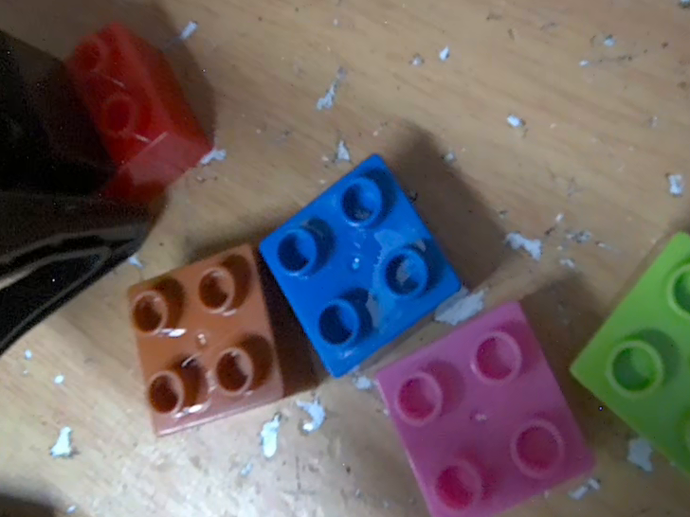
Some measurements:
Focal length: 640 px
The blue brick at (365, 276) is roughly 1.2 inches across.
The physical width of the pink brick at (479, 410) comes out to 1.2 inches.
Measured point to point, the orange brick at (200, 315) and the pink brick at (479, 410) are 2.4 inches apart.
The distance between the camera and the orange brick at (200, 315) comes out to 5.3 inches.
